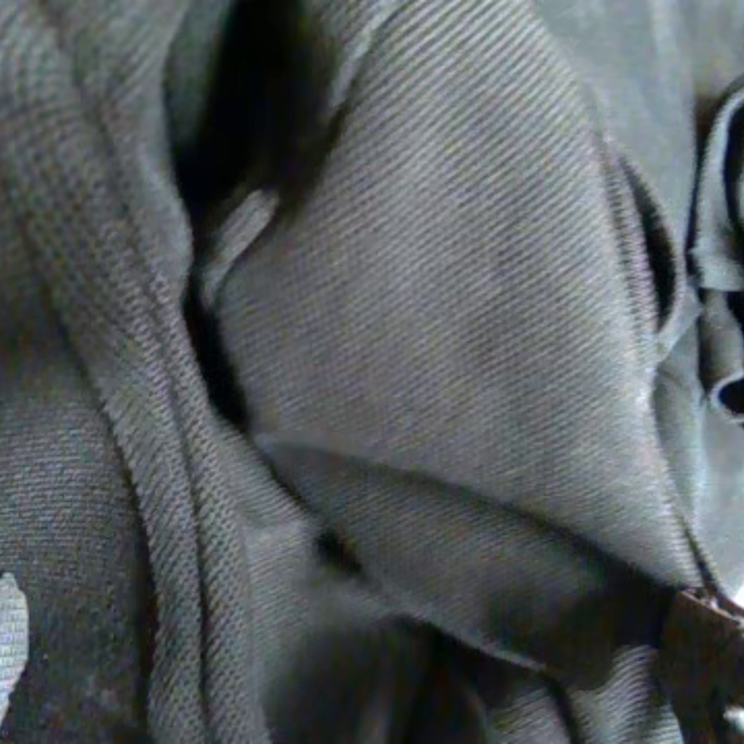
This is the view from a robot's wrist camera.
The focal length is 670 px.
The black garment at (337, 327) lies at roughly 8.9 centimeters from the camera.
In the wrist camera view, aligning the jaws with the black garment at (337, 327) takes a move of 0.0 centimeters to the left and 3.8 centimeters up.
